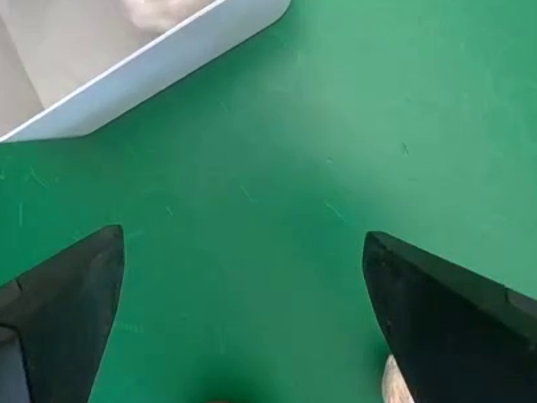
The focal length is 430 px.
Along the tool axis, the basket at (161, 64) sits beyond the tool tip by 13 cm.
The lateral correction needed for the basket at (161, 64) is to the left.
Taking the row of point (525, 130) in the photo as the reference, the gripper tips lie below it.
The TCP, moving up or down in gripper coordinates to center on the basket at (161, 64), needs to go 3 cm up.
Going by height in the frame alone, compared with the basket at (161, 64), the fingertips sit lower.
